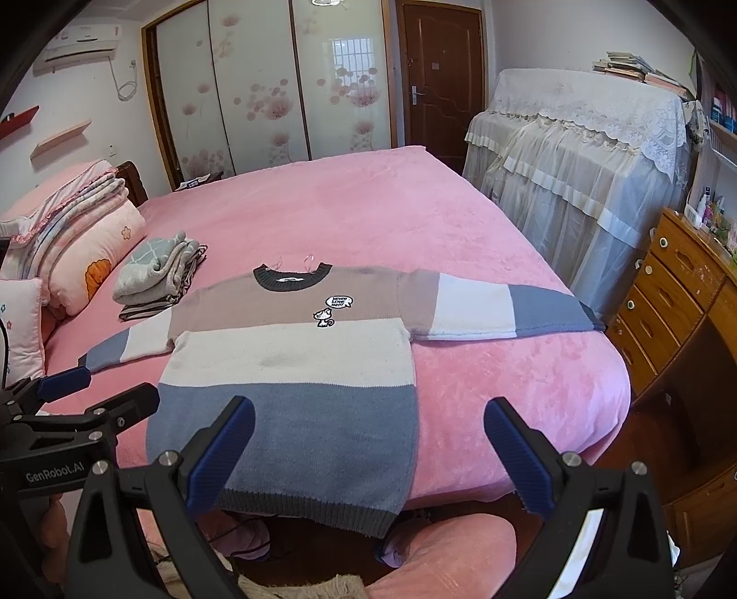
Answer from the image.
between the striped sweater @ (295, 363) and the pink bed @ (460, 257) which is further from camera The pink bed is farther.
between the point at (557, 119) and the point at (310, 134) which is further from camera The point at (310, 134) is farther.
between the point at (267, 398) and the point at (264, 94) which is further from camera The point at (264, 94) is farther.
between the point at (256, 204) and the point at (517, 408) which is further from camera The point at (256, 204) is farther.
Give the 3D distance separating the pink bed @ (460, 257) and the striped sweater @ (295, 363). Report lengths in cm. Straight line: 41.7 cm.
